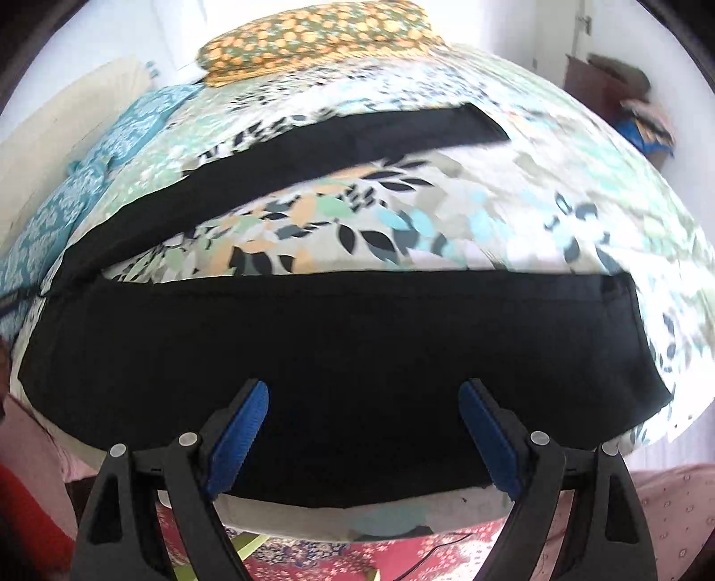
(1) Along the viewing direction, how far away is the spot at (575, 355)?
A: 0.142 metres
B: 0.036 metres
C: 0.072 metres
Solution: A
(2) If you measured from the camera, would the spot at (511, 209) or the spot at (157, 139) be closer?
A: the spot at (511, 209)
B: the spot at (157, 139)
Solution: A
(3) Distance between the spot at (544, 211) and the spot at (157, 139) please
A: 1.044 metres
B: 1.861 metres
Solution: A
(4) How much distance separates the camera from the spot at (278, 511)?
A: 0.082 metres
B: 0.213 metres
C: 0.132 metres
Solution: C
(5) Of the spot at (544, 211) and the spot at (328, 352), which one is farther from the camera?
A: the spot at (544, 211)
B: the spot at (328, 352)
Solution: A
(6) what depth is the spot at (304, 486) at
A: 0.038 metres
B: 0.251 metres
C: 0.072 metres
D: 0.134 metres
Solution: D
